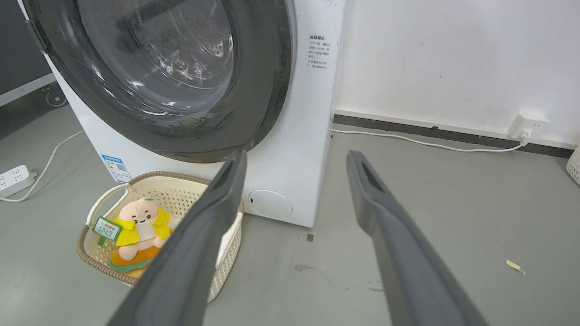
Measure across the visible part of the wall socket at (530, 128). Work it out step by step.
Real span ≈ 10.5 cm
Edge pixels: (514, 120), (541, 134)
Span in the image = sqrt((541 - 514)^2 + (134 - 120)^2) = 30 px
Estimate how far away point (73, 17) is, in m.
0.421
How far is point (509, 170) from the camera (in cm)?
82.1
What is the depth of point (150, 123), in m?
0.481
